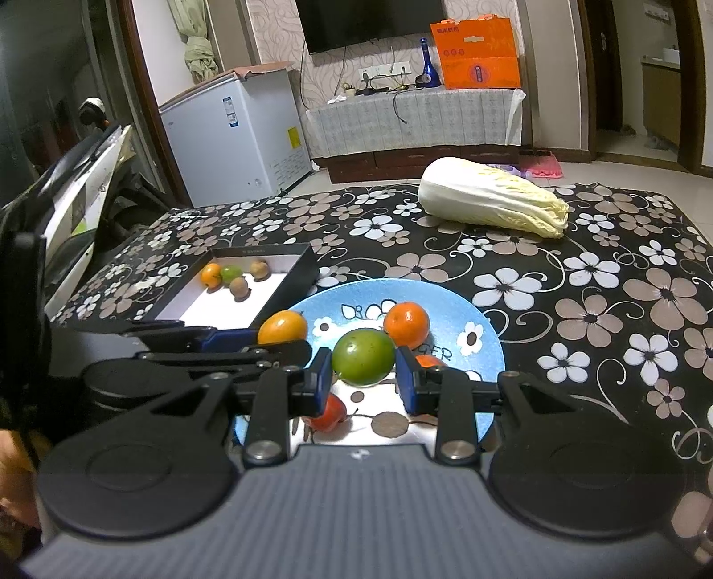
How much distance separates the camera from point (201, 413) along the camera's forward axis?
63mm

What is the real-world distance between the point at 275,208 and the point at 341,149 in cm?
140.7

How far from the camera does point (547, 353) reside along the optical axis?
24.1 cm

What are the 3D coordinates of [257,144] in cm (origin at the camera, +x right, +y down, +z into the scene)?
(-62.8, -77.4, 181.4)

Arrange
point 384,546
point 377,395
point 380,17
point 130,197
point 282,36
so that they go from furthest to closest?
point 282,36
point 380,17
point 130,197
point 377,395
point 384,546

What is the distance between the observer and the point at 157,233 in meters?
0.715

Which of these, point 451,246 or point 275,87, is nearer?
point 451,246

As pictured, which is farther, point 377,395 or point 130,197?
point 130,197

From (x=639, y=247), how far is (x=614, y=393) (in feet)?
0.782

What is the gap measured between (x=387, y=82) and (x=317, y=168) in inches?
34.04

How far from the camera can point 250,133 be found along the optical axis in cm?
176.7

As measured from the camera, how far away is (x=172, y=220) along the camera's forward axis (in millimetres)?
766

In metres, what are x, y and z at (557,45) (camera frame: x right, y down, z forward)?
(1.167, -1.364, 1.358)

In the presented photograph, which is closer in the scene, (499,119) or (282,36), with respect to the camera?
(499,119)

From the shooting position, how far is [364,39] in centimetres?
174.0

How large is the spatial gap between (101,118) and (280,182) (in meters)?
1.241

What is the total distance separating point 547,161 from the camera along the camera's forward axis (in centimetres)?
168.2

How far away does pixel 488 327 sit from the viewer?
23.7cm

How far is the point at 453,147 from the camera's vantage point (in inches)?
65.18

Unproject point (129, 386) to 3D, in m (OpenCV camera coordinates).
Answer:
(-0.088, 0.043, 0.097)

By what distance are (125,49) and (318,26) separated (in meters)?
1.448

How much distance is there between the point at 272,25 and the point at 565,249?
248.1 centimetres

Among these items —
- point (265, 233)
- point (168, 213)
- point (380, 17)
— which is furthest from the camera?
point (380, 17)
